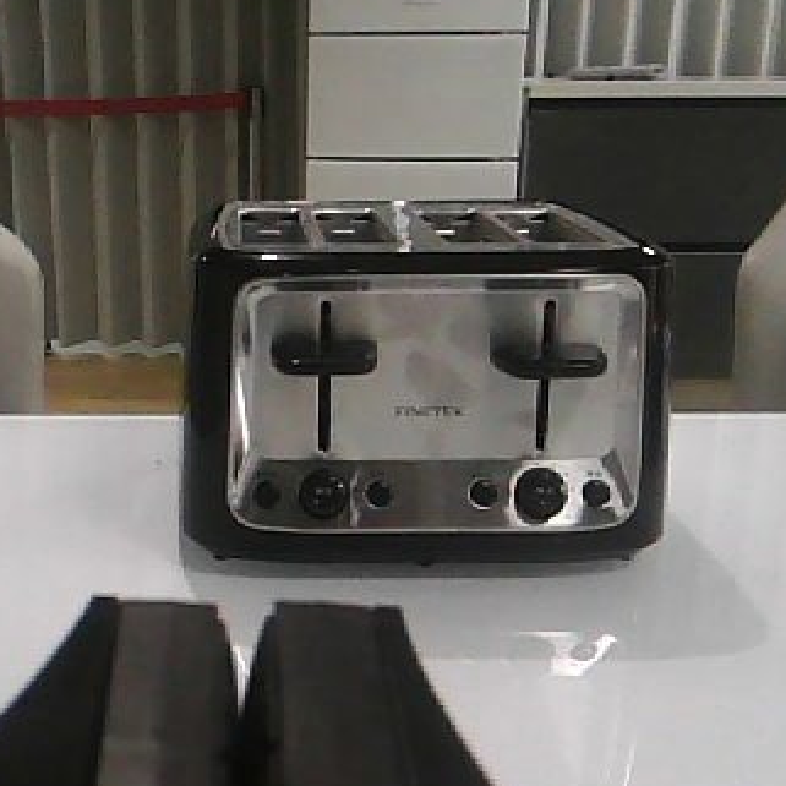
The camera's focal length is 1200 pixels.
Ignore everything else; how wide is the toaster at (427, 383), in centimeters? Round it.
25cm
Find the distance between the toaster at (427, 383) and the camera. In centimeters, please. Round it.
63cm
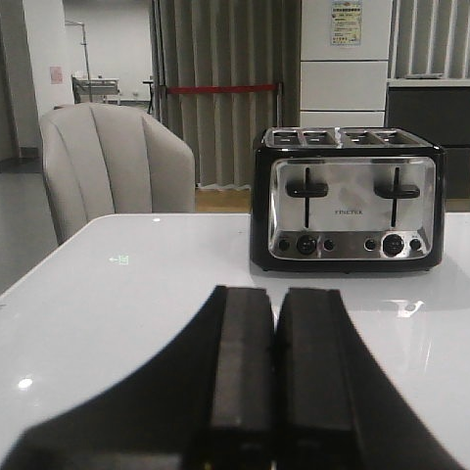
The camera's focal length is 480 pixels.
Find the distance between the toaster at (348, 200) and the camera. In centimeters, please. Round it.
63cm
